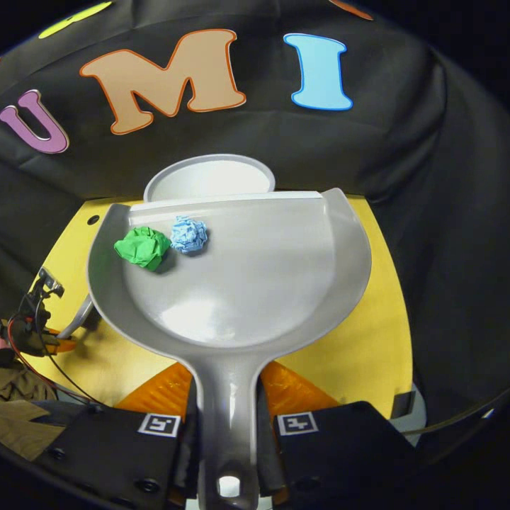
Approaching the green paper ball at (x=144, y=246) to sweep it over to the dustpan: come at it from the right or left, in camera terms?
left
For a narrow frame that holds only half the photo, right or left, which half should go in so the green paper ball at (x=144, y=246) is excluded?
right
